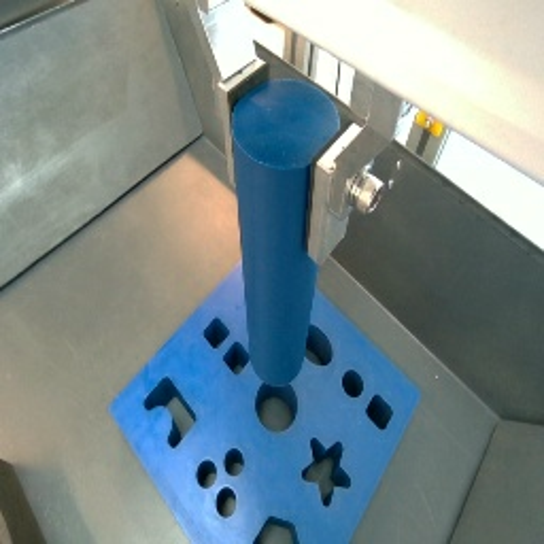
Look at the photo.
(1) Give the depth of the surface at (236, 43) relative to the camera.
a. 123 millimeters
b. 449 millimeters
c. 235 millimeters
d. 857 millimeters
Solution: a
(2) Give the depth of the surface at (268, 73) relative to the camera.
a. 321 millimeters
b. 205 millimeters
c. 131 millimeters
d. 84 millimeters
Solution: c
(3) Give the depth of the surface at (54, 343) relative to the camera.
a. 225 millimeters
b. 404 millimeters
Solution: b
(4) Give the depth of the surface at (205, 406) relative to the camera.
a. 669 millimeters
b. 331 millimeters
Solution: b
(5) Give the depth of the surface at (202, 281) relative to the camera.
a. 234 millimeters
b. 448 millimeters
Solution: b
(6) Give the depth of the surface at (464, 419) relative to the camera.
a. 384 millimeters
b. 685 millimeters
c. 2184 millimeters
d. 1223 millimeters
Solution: a
